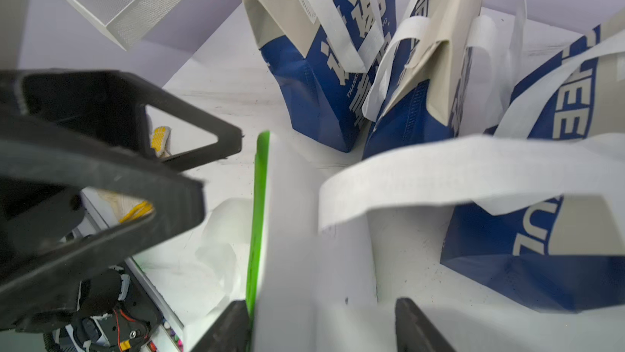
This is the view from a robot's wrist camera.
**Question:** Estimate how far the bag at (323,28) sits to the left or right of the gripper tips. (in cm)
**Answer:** right: 0.3 cm

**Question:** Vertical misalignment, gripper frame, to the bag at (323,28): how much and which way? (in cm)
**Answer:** up: 9.0 cm

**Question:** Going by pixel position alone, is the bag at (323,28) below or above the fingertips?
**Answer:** above

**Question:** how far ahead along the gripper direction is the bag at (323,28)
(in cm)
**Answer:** approximately 23.5 cm

